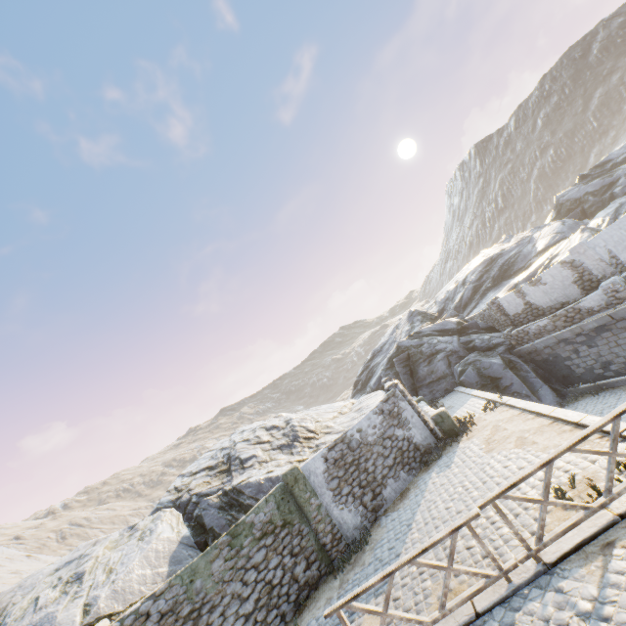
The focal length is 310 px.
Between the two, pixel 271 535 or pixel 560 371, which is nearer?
pixel 271 535

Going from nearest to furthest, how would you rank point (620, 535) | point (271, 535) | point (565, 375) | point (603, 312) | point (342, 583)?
point (620, 535)
point (342, 583)
point (271, 535)
point (603, 312)
point (565, 375)

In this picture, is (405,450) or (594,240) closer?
(405,450)

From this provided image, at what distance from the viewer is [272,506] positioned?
1030 centimetres

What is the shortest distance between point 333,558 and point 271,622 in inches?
91.9

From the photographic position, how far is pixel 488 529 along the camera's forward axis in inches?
275

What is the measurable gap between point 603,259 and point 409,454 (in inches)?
515

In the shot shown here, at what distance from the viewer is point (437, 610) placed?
5586mm

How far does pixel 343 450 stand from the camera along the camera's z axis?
11.9 m

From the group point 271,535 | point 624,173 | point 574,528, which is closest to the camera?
point 574,528

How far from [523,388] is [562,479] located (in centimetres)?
1296

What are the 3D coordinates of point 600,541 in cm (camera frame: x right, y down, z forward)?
(464, 369, 506)

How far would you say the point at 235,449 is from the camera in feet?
65.0

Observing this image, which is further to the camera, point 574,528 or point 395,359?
point 395,359

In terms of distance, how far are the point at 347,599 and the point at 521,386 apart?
658 inches

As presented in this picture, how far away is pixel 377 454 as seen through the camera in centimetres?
1224

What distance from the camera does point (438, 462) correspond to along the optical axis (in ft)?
39.4

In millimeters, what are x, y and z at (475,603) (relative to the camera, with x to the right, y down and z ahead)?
(2854, 5082, 5484)

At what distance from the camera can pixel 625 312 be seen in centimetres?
1375

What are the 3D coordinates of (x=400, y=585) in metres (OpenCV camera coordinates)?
(2.03, 6.31, 7.25)

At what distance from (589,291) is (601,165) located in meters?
25.6

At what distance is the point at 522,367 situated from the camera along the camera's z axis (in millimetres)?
18547

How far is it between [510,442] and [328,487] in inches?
242
